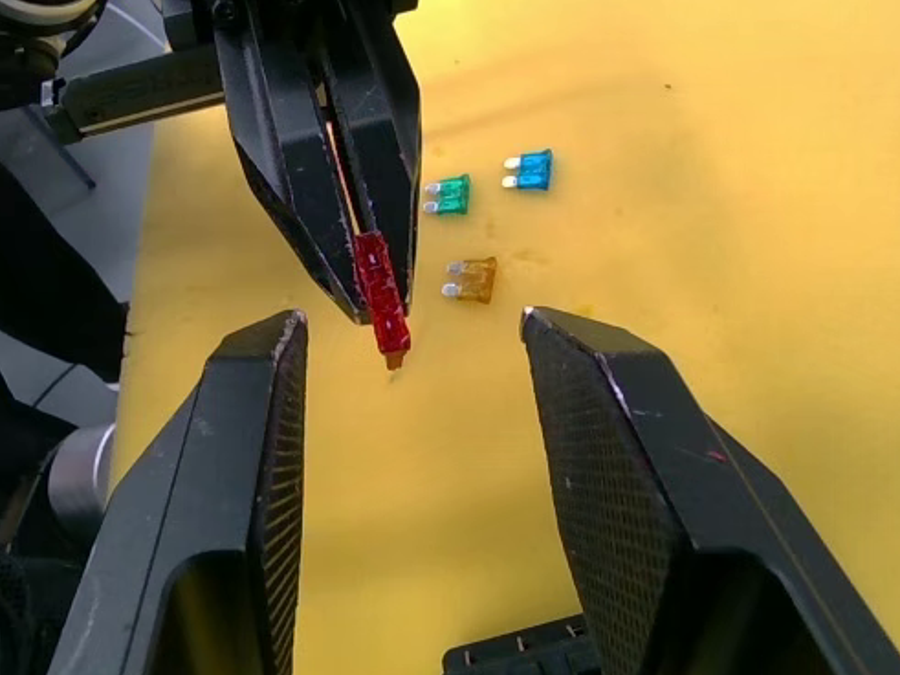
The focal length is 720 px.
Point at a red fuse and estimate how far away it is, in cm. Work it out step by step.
Position in the image: (374, 266)
Edge pixels: (364, 233), (400, 365)
Size in pixels = √((400 − 364)² + (365 − 233)²) = 137 px
Actual size ≈ 2.0 cm
Distance = focal length × actual size ÷ size in pixels = 720 × 2.0 ÷ 137 = 10.5 cm
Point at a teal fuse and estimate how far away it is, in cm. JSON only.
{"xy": [451, 191], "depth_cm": 30.0}
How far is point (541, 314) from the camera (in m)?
0.11
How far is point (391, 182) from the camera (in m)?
0.12
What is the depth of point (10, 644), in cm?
34.4
